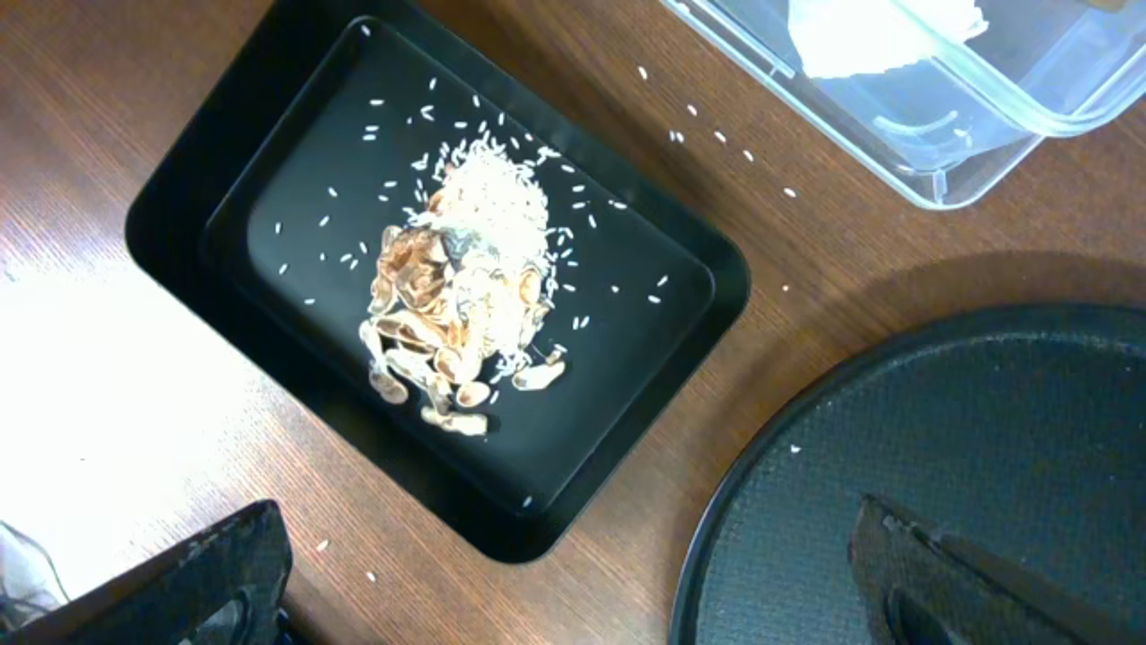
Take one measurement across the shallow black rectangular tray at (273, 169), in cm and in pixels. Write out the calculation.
Physical span ≈ 27.4 cm
Edges: (218, 86), (646, 429)
Span in pixels = √((646 - 218)² + (429 - 86)²) = 548 px
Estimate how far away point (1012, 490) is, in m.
0.290
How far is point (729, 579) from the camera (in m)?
0.301
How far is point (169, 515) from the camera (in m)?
0.335
